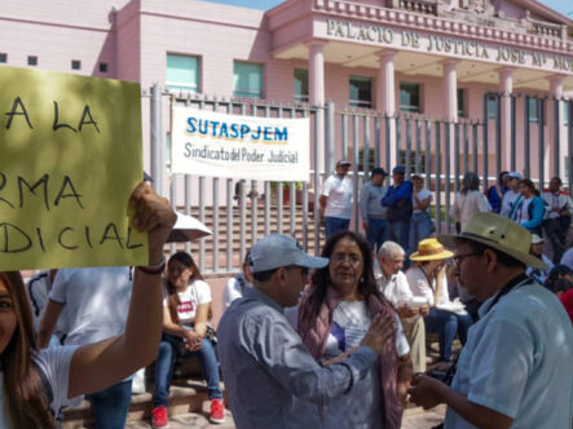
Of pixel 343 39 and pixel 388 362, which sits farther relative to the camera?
pixel 343 39

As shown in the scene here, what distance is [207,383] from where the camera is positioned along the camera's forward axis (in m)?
5.62

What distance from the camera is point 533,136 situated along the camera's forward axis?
26900 mm

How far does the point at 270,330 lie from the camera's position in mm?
2598

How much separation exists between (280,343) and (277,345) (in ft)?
0.05

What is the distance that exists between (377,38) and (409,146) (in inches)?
479

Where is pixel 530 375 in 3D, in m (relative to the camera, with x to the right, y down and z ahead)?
(0.90, 0.60, 2.46)

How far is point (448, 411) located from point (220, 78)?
789 inches

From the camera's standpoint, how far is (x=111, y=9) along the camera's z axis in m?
21.9

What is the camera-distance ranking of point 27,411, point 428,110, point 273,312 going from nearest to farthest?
point 27,411, point 273,312, point 428,110

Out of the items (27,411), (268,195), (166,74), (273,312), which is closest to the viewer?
(27,411)

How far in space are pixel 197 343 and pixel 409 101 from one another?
879 inches

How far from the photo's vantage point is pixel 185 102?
370 inches

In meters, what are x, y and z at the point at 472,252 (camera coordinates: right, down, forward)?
(0.77, 0.16, 2.75)

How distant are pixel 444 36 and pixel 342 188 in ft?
50.5

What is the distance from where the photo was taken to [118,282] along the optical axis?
3948 millimetres

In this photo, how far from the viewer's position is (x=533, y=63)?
25759 mm

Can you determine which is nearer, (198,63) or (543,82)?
(198,63)

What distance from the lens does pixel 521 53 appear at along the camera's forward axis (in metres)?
25.5

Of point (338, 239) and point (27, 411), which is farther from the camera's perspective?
point (338, 239)

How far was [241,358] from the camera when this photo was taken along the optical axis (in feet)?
8.68

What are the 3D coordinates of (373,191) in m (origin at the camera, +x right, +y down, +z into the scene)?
(1.37, -0.37, 10.36)

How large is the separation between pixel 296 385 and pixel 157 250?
1078 mm
